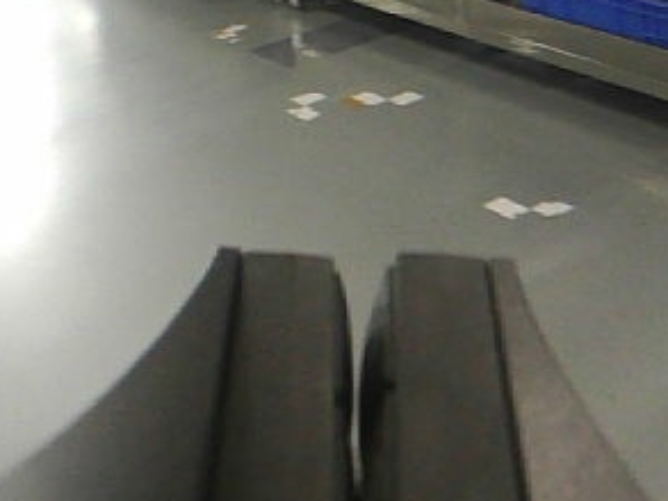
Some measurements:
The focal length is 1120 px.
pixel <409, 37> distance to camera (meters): 2.7
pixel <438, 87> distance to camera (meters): 2.4
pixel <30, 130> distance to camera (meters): 2.4
